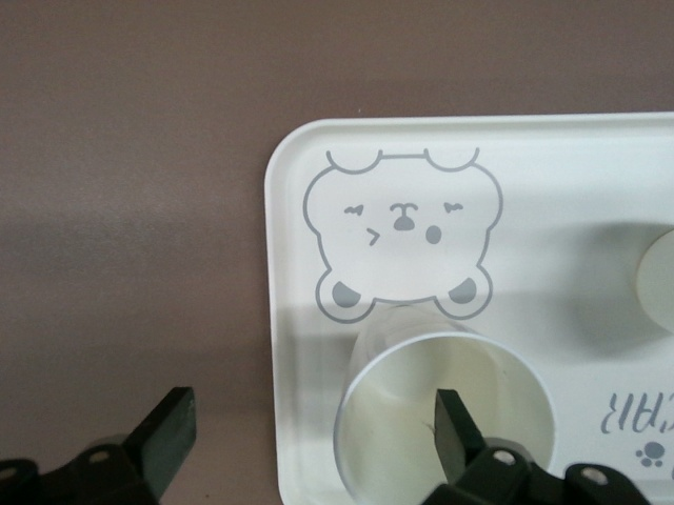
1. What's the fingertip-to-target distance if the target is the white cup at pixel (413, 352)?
Approximately 2.9 inches
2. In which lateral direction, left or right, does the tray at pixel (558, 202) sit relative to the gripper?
Right
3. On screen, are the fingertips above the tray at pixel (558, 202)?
No
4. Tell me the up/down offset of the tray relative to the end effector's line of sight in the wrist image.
Up 3.4 inches
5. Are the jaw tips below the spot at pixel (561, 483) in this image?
No
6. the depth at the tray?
Approximately 8.4 inches
